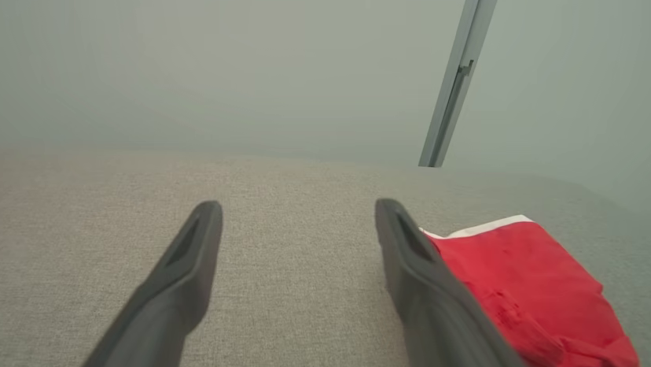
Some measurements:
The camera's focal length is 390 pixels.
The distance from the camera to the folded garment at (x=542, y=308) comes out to 250 mm.
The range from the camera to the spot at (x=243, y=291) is 287 mm.
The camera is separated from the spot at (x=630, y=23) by 895 mm.
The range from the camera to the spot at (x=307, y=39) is 766 mm.
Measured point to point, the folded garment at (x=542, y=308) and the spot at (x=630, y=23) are 966 mm apart.
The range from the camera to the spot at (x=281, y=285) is 300 mm.
